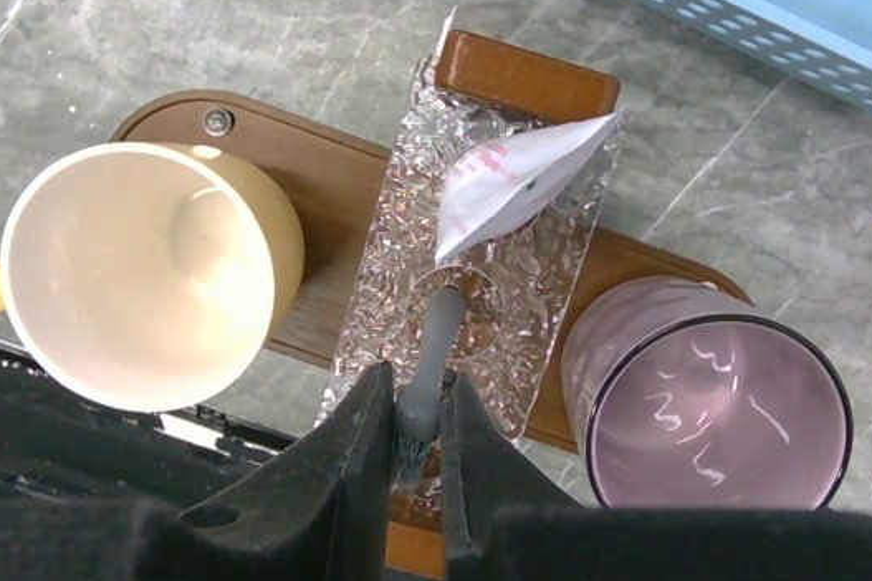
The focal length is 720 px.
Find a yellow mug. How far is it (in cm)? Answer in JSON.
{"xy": [141, 280], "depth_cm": 26.8}
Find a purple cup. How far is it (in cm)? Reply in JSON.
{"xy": [707, 399], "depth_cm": 31.5}
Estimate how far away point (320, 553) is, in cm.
6.8
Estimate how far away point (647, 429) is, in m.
0.311
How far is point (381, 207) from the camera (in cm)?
25.3
